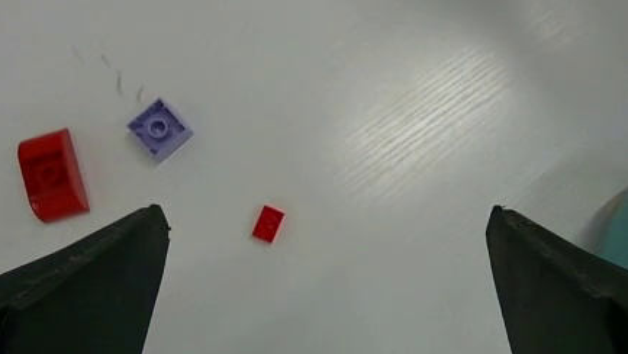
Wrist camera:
Is the small red lego @ (x=50, y=170) in the direction the gripper goes when it moves left in the camera image?
(a) yes
(b) no
Answer:
a
Which half of the picture (right or left) would you mask so that the small red lego @ (x=50, y=170) disappears?
(a) left
(b) right
Answer:
a
